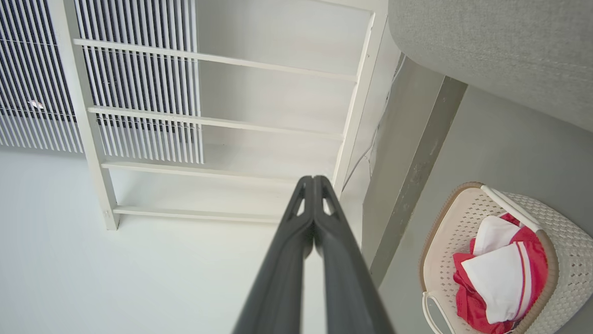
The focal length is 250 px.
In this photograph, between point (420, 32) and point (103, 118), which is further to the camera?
point (103, 118)

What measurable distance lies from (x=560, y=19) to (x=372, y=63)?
642 mm

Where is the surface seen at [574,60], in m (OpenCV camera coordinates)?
(0.169, -0.065, 0.136)

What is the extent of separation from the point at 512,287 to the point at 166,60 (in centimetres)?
99.2

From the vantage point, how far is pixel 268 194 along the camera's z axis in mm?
1089

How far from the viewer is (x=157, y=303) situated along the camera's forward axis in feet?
3.039

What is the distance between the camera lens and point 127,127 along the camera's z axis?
2.848 feet

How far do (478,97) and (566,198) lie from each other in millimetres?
309

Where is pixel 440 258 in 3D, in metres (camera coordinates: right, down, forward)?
(0.319, 0.203, 0.538)

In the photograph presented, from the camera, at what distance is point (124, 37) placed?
718mm

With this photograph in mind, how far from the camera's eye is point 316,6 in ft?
2.854

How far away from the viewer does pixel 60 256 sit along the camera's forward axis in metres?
0.935

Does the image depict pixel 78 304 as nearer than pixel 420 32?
No

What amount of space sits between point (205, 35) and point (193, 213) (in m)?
0.669

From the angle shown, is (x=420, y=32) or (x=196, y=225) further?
(x=196, y=225)

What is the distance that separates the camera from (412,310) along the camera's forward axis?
2.586 feet

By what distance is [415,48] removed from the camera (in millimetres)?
349

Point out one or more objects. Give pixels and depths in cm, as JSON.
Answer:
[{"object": "basket", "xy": [575, 266], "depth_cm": 28.7}]
